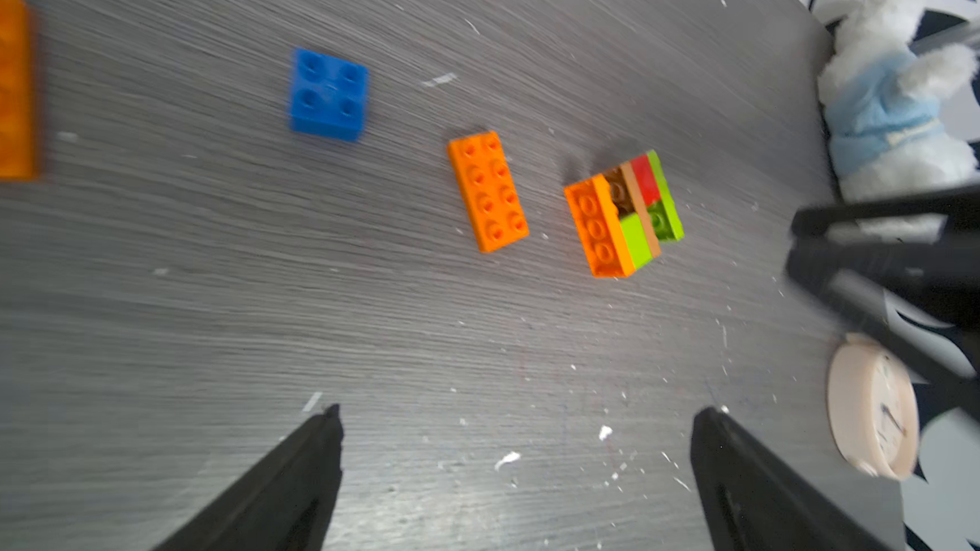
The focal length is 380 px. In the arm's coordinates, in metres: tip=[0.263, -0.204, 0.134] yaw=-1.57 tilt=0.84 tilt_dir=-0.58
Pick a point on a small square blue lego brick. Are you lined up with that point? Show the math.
Small square blue lego brick: at (329, 89)
Where the gripper would land if lowered straight down: (389, 370)
Gap right in the image ≈ -0.041 m
Gap up in the image ≈ 0.125 m
Image right, in the arm's axes = (cos(yaw), sin(yaw)) = (cos(-1.57), sin(-1.57)) = (0.001, -1.000)
Image up, in the arm's axes = (-sin(yaw), cos(yaw)) = (1.000, 0.001)
Move = gap right × image right + gap up × image up = -0.041 × (0.001, -1.000) + 0.125 × (1.000, 0.001) = (0.125, 0.041) m
Goal = tip + move = (0.263, -0.204) + (0.125, 0.041) = (0.388, -0.163) m
Distance to move = √(0.125² + 0.041²) = 0.132 m
Lined up (within 0.02 m)? 0.132 ≥ 0.02, so no
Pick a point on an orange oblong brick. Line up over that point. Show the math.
Orange oblong brick: at (476, 153)
Where the gripper would land if lowered straight down: (389, 370)
Gap right in the image ≈ 0.040 m
Gap up in the image ≈ 0.113 m
Image right, in the arm's axes = (cos(yaw), sin(yaw)) = (cos(-1.57), sin(-1.57)) = (0.001, -1.000)
Image up, in the arm's axes = (-sin(yaw), cos(yaw)) = (1.000, 0.001)
Move = gap right × image right + gap up × image up = 0.040 × (0.001, -1.000) + 0.113 × (1.000, 0.001) = (0.113, -0.040) m
Goal = tip + move = (0.263, -0.204) + (0.113, -0.040) = (0.376, -0.244) m
Distance to move = √(0.113² + (-0.040)²) = 0.120 m
Lined up to begin with (within 0.02 m)? 0.120 ≥ 0.02, so no
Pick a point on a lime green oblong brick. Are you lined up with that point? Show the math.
Lime green oblong brick: at (668, 231)
Where the gripper would land if lowered straight down: (389, 370)
Gap right in the image ≈ 0.180 m
Gap up in the image ≈ 0.079 m
Image right, in the arm's axes = (cos(yaw), sin(yaw)) = (cos(-1.57), sin(-1.57)) = (0.001, -1.000)
Image up, in the arm's axes = (-sin(yaw), cos(yaw)) = (1.000, 0.001)
Move = gap right × image right + gap up × image up = 0.180 × (0.001, -1.000) + 0.079 × (1.000, 0.001) = (0.079, -0.180) m
Goal = tip + move = (0.263, -0.204) + (0.079, -0.180) = (0.342, -0.384) m
Distance to move = √(0.079² + (-0.180)²) = 0.197 m
Lined up (within 0.02 m)? 0.197 ≥ 0.02, so no
